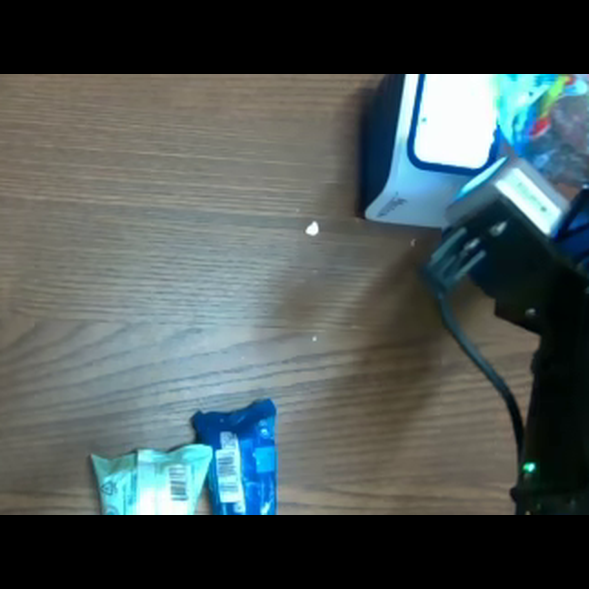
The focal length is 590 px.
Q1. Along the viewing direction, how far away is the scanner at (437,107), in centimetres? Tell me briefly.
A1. Estimated at 45.7 cm.

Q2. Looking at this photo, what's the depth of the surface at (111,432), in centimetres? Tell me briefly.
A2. Somewhere near 41.3 cm.

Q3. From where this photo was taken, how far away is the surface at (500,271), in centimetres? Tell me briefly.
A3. 32.5 cm, roughly.

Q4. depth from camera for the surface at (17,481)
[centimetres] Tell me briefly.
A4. The camera is 38.5 cm from the surface at (17,481).

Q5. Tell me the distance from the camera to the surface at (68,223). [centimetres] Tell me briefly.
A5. Its depth is about 42.8 cm.

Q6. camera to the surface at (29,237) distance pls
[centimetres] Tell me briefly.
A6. 41.7 cm, roughly.

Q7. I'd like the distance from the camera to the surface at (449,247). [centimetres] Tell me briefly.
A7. About 32.4 cm.

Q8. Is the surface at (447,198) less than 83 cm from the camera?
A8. Yes.

